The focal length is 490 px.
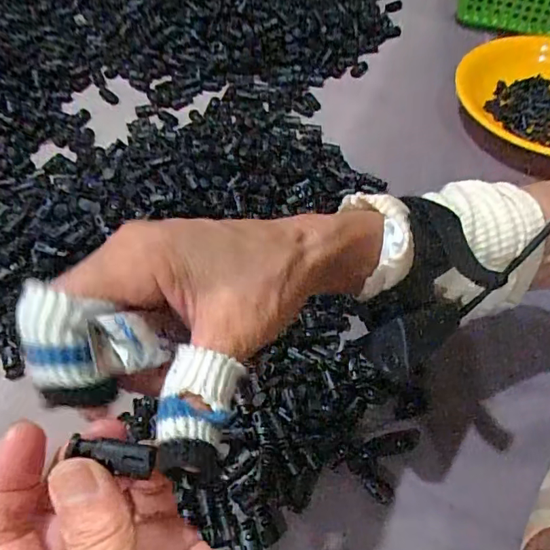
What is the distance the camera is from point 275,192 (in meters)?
0.51

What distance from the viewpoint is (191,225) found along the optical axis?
188mm

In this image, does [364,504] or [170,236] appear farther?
[364,504]

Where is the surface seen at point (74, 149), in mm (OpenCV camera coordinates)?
(-225, -136, 604)

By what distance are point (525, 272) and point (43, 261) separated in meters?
0.39

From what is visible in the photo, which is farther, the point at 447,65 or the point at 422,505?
the point at 447,65

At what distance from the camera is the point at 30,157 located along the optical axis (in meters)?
0.61

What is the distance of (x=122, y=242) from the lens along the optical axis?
0.17 metres

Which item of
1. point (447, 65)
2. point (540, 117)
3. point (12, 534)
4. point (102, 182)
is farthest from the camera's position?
point (447, 65)

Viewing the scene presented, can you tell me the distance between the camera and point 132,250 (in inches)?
6.80

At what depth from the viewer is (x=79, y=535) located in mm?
144

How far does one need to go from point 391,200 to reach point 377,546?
239 millimetres

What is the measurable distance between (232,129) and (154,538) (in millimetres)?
476

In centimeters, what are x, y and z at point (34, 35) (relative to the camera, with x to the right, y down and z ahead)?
(-31.5, -30.9, 73.0)

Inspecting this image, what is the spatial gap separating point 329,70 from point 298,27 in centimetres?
6.9

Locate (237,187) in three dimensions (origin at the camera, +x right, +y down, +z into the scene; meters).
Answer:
(-0.035, -0.083, 0.510)

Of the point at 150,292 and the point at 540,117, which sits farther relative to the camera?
the point at 540,117

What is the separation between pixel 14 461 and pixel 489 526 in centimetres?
31.0

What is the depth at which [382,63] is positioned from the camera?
29.30 inches

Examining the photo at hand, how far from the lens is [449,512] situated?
0.33m

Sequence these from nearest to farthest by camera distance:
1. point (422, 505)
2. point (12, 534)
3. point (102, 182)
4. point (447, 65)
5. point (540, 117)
point (12, 534)
point (422, 505)
point (102, 182)
point (540, 117)
point (447, 65)

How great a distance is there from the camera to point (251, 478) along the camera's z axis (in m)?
0.35

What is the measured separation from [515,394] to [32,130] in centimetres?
58.9
